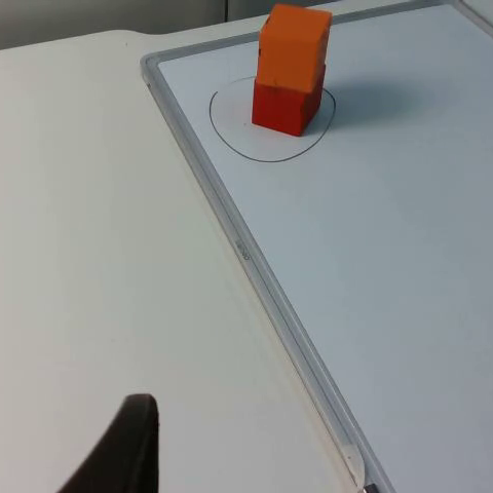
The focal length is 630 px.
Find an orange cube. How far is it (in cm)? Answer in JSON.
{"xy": [293, 40], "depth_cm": 52.3}
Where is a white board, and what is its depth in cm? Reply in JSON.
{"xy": [382, 230], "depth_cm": 51.6}
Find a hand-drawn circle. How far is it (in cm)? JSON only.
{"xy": [261, 144], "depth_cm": 59.0}
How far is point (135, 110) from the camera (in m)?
0.640
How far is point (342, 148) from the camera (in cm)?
58.2
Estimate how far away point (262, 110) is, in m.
0.588
